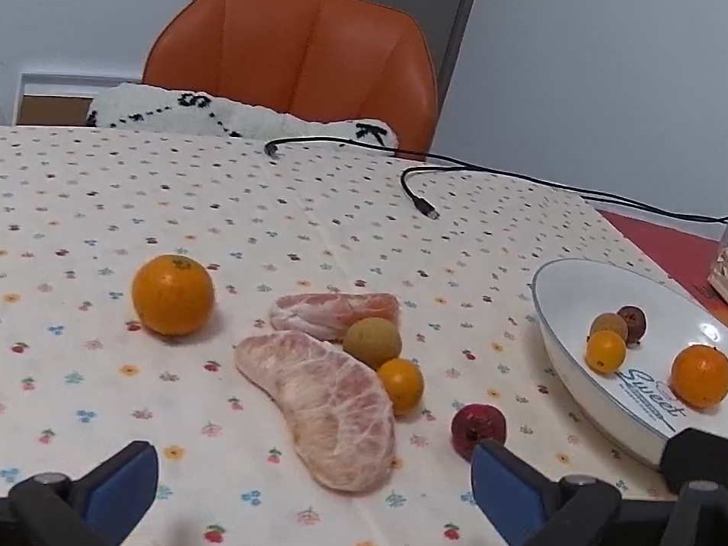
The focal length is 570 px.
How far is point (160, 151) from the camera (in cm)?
46.0
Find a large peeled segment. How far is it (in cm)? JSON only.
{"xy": [324, 407], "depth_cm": 22.3}
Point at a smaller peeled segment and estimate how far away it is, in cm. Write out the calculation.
Pixel: (336, 311)
Edges: (269, 318), (398, 318)
Apparent size = 398 − 269 = 129 px
Real size ≈ 6.7 cm
Depth = focal length × real size ÷ apparent size = 570 × 6.7 ÷ 129 = 29.6 cm
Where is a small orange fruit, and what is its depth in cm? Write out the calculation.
Pixel: (400, 384)
Edges: (393, 359), (415, 410)
Apparent size = √((415 − 393)² + (410 − 359)²) = 56 px
Real size ≈ 2.4 cm
Depth = focal length × real size ÷ apparent size = 570 × 2.4 ÷ 56 = 24.4 cm
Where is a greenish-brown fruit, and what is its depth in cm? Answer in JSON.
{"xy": [372, 339], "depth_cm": 26.2}
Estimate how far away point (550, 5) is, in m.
1.286
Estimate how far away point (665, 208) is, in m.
1.002
